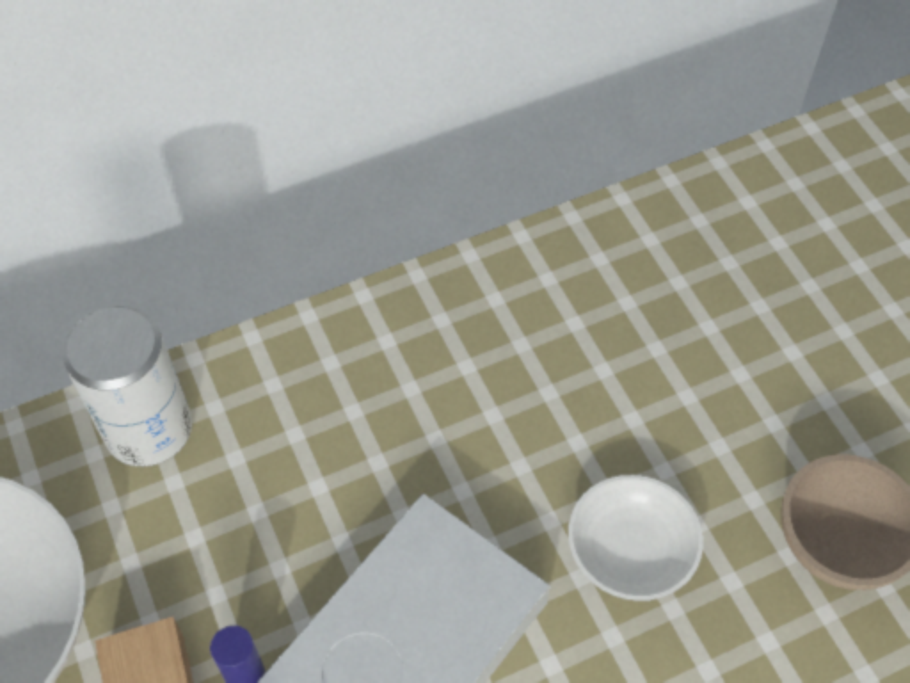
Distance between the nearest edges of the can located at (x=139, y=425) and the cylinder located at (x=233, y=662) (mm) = 162
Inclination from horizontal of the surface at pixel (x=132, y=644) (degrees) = 0
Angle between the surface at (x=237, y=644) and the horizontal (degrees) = 0
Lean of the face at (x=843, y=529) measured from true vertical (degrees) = 90
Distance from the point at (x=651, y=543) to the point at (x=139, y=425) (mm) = 369
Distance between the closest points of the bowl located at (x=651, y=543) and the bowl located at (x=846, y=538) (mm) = 55
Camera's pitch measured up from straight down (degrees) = 32
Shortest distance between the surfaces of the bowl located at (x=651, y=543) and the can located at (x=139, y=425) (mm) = 289
